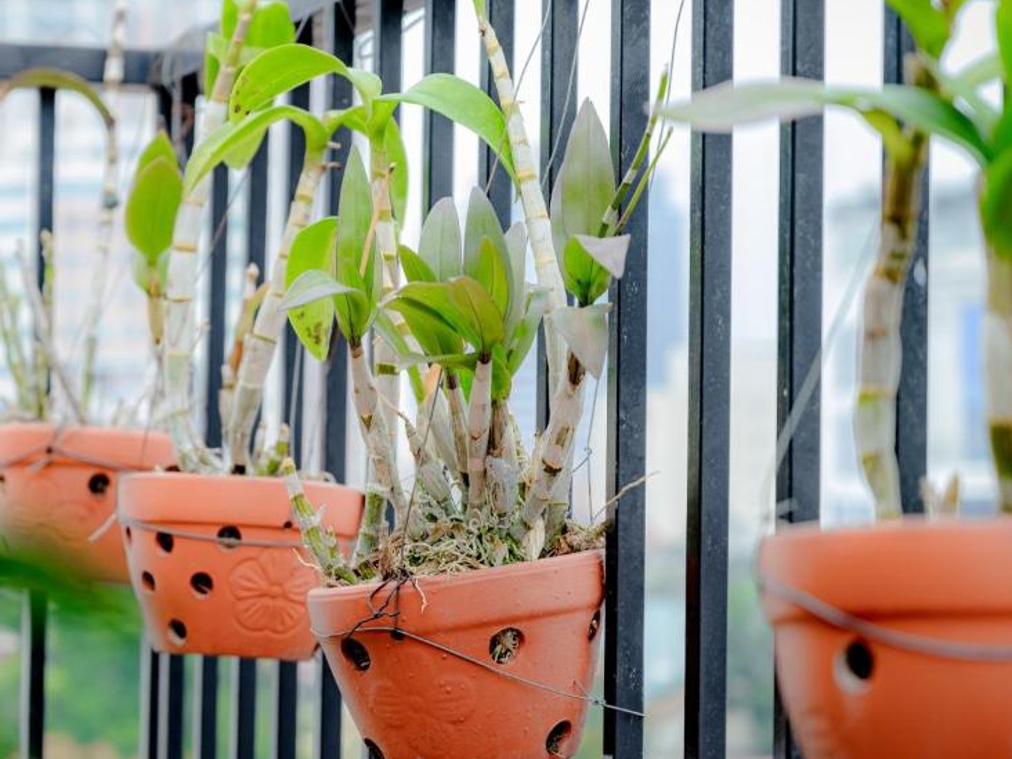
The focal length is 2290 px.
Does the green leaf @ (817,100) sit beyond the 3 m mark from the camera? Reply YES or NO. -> NO
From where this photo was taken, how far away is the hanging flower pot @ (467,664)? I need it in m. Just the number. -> 1.25
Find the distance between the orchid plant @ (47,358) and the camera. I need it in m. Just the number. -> 1.78
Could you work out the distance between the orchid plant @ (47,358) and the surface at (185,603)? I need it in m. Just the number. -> 0.35
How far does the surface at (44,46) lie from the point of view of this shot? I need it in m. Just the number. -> 1.94
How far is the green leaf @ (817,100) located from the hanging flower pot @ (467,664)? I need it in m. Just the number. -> 0.38
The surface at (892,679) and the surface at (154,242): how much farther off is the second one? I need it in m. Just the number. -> 0.59
